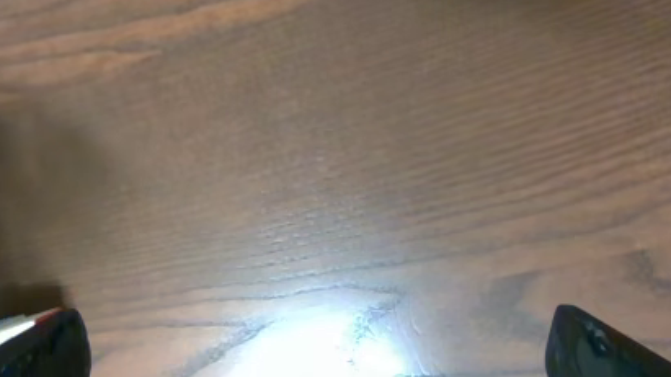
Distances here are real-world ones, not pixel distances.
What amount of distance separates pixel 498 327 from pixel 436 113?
0.414 feet

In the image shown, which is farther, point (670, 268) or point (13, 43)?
point (13, 43)

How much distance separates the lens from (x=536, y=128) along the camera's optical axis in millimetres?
299

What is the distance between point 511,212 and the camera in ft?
0.996

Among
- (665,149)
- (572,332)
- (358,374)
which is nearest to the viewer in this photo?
(572,332)

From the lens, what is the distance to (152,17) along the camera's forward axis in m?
0.327

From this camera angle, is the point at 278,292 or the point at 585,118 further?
the point at 278,292

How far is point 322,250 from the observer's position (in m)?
0.321

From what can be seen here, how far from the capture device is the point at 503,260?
306 mm

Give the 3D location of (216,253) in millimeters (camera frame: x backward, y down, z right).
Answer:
(-331, 41, -75)

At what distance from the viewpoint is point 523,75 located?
0.298 metres

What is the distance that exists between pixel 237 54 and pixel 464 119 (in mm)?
141

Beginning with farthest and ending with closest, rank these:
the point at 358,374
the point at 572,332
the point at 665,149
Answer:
the point at 358,374 > the point at 665,149 > the point at 572,332

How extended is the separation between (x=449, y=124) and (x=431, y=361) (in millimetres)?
137

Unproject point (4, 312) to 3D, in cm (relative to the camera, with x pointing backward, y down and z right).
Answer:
(-35.5, 8.5, -22.8)

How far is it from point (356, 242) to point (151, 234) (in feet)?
0.433

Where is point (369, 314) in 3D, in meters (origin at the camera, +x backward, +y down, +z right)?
(-0.319, 0.074, 0.020)

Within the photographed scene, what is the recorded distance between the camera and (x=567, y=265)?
301 millimetres

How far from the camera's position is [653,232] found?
0.294m

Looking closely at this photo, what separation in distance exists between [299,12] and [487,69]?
0.377 feet

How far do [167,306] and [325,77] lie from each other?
0.576ft

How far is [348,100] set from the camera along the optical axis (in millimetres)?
313
